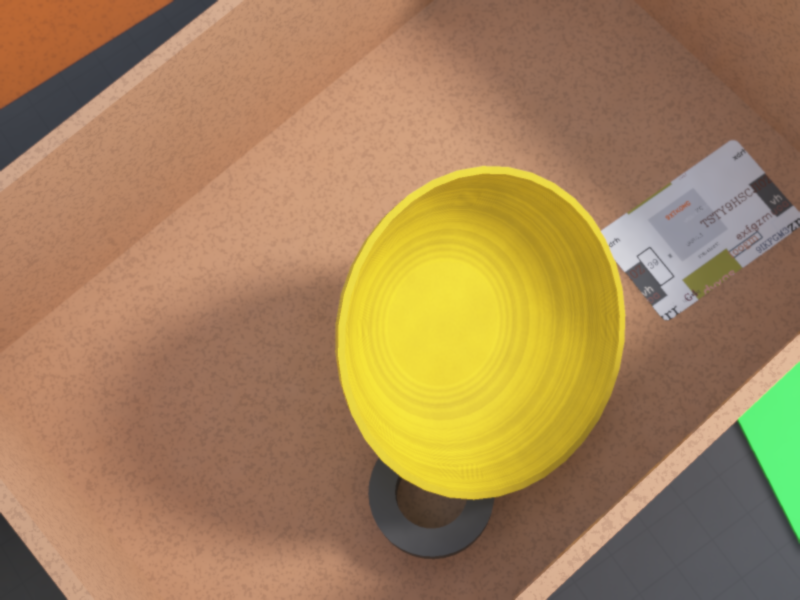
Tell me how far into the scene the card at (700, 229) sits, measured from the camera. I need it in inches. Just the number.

22.1

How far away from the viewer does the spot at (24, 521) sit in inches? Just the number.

16.6

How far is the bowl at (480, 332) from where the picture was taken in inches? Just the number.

20.9

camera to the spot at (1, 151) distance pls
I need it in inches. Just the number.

23.5

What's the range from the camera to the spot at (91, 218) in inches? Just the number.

20.6

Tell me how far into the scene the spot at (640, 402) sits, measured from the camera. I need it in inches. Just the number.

21.3

